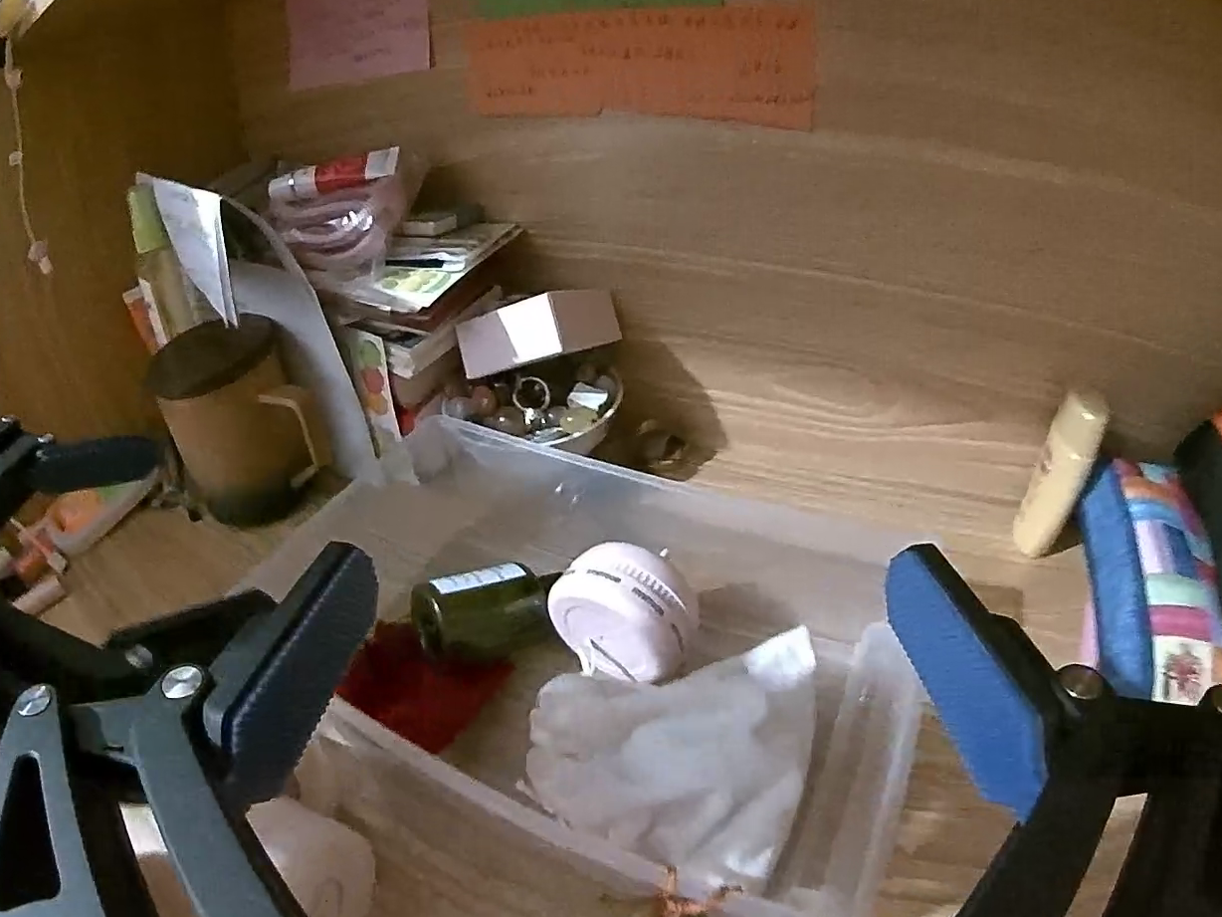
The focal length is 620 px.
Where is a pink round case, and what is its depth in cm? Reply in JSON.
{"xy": [629, 620], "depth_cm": 22.3}
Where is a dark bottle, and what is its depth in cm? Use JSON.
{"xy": [480, 610], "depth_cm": 24.4}
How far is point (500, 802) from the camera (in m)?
0.144
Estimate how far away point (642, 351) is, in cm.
39.2
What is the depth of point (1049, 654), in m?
0.238
